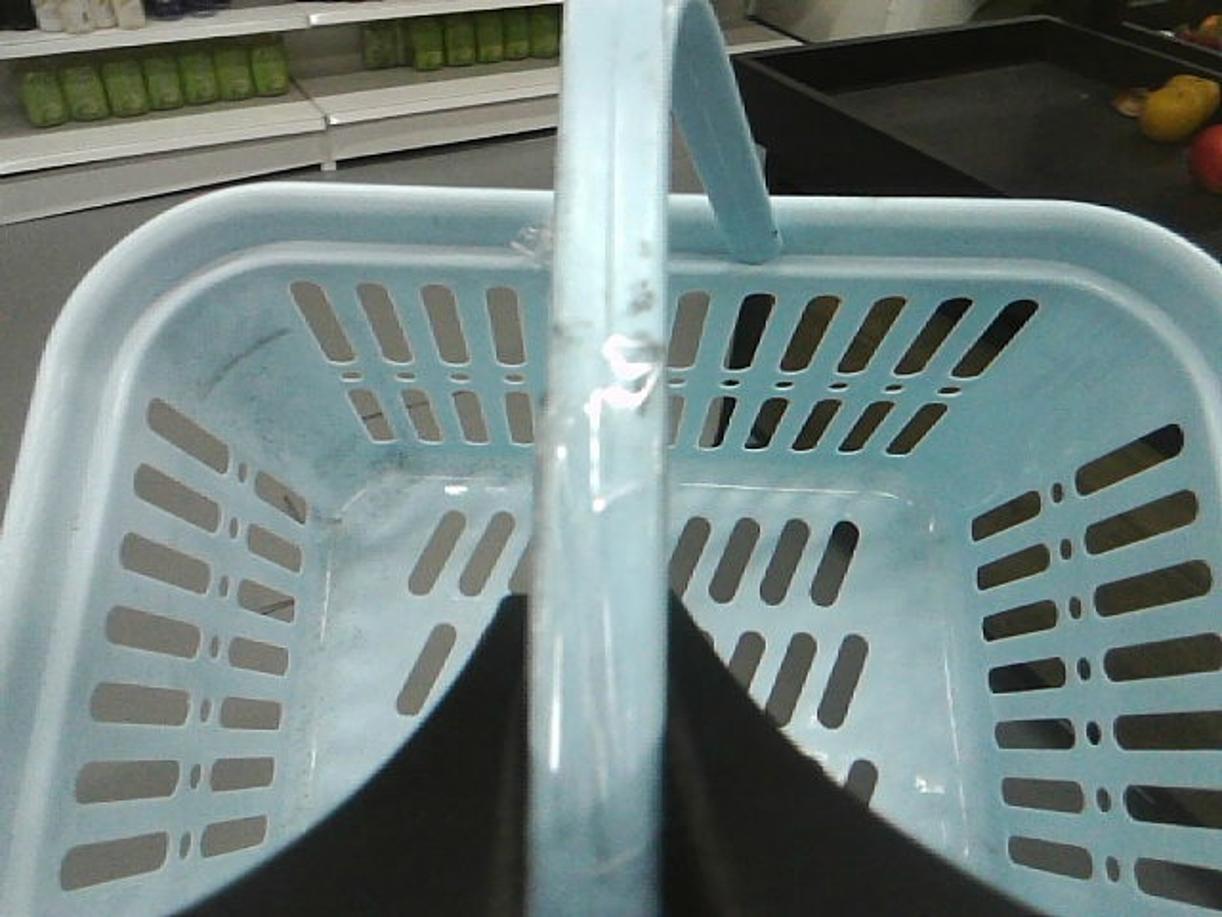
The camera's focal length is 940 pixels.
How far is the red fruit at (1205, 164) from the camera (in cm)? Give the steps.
Real size ≈ 8.0 cm
Opposite edges: (1205, 128), (1205, 188)
Apparent size = 188 − 128 = 60 px
Depth = focal length × real size / apparent size = 940 × 8.0 / 60 = 125.3 cm
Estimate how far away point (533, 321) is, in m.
0.254
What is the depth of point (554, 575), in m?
0.094
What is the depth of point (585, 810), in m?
0.083
